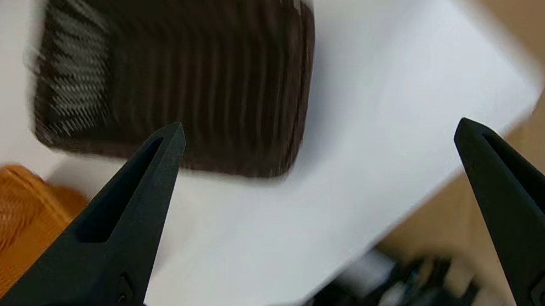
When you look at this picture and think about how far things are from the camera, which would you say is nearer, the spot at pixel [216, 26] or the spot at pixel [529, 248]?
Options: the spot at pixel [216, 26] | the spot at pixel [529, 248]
the spot at pixel [529, 248]

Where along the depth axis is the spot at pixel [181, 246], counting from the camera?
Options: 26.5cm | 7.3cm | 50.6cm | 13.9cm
50.6cm

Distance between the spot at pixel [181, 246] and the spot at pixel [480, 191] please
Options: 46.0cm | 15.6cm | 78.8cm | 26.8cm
46.0cm

